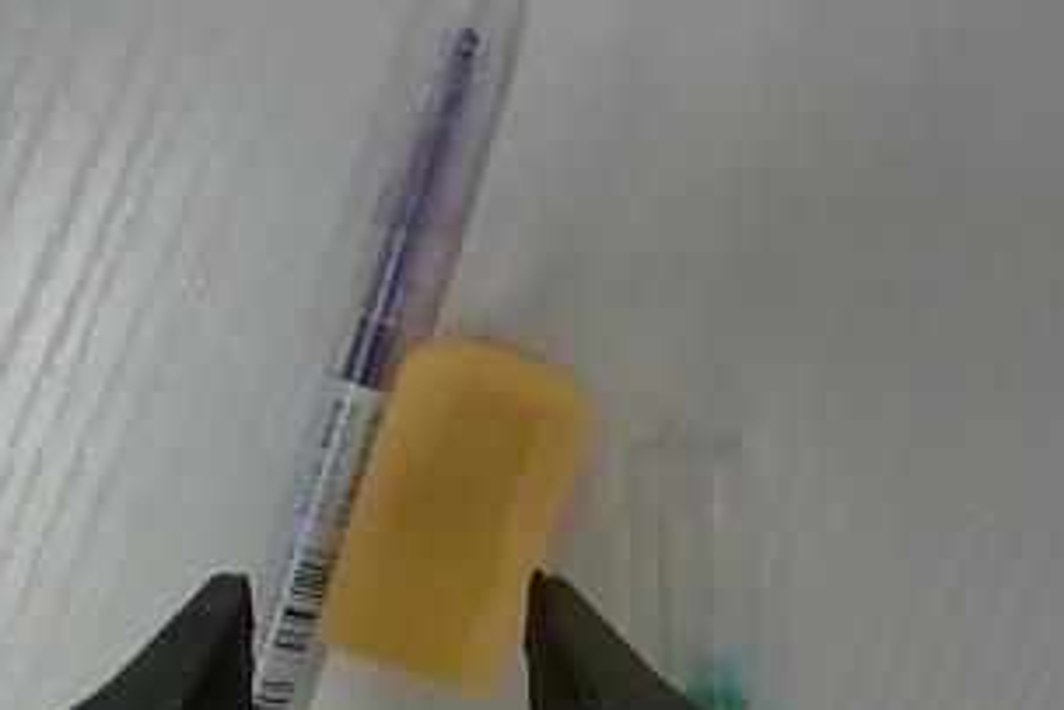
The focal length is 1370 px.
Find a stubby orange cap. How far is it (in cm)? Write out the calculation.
Position in the image: (481, 438)
Opposite edges: (404, 668), (510, 349)
Span in pixels = sqrt((510 - 404)^2 + (668 - 349)^2) = 336 px
True span: about 4.0 cm
Distance = focal length * true span / span in pixels = 1370 * 4.0 / 336 = 16.3 cm
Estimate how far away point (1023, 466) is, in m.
0.175
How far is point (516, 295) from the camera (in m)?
0.174
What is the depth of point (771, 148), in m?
0.171
